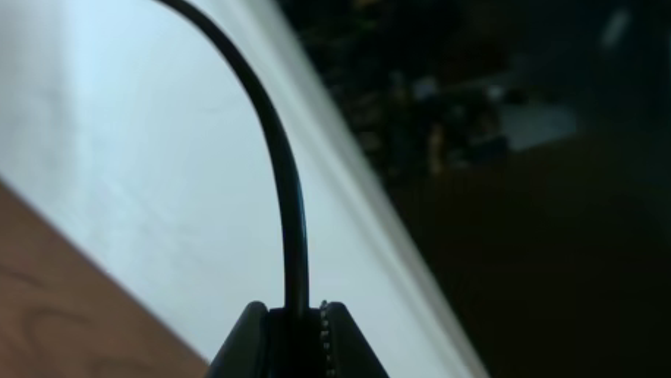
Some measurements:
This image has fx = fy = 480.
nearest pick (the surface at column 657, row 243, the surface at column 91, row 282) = surface at column 91, row 282
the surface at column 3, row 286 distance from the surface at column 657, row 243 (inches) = 44.0
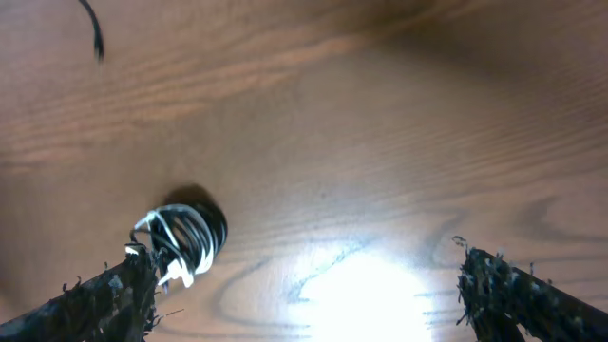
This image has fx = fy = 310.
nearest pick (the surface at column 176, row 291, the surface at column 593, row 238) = surface at column 593, row 238
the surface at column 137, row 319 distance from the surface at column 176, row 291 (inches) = 12.2
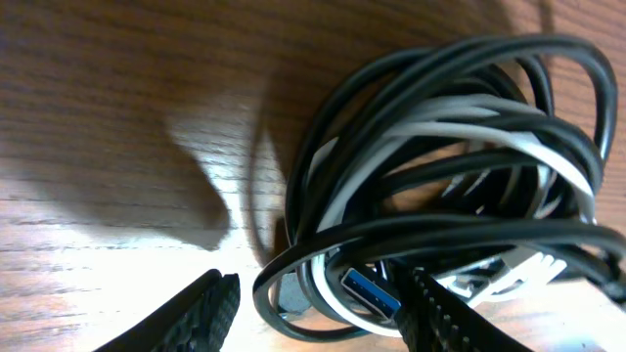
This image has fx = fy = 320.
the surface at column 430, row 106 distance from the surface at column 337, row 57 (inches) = 1.1
